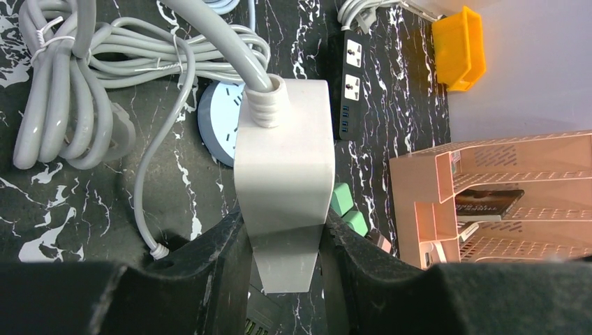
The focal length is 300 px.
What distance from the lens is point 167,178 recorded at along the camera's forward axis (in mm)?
300

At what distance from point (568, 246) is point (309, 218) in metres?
0.83

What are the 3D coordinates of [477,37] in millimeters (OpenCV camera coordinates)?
(466, -331, 742)

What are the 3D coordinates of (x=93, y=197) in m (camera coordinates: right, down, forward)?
(-0.169, 0.024, 0.257)

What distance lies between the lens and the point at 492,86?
0.76 meters

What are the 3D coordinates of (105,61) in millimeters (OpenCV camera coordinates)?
(-158, -93, 254)

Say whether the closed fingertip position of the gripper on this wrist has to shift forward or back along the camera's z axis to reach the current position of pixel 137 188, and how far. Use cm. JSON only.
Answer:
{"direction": "forward", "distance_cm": 11.0}

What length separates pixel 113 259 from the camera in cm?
26.5

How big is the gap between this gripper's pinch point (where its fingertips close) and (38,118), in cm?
18.4

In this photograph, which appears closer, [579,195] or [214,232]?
[214,232]

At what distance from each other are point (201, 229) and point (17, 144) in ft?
0.56

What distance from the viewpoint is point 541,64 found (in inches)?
26.92

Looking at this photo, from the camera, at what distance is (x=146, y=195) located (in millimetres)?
286

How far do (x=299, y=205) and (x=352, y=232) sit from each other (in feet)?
0.07

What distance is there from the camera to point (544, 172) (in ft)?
2.12

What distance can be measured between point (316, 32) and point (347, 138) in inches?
6.62

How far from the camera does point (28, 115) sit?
0.658 feet

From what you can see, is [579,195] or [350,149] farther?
[579,195]

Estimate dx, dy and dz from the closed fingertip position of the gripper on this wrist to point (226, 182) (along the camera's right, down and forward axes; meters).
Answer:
(-0.070, -0.004, 0.194)

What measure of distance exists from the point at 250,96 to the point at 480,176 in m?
0.77

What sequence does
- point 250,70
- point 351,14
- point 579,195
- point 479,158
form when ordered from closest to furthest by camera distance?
point 250,70 < point 351,14 < point 579,195 < point 479,158

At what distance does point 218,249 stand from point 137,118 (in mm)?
243

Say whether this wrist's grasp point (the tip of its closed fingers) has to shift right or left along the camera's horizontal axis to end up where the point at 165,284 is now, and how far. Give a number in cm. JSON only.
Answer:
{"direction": "left", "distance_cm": 1.7}

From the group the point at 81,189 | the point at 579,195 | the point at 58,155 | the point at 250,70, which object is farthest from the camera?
the point at 579,195

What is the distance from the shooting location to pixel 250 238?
5.02 inches

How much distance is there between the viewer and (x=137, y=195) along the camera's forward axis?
0.857ft

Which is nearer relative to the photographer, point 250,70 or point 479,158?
point 250,70
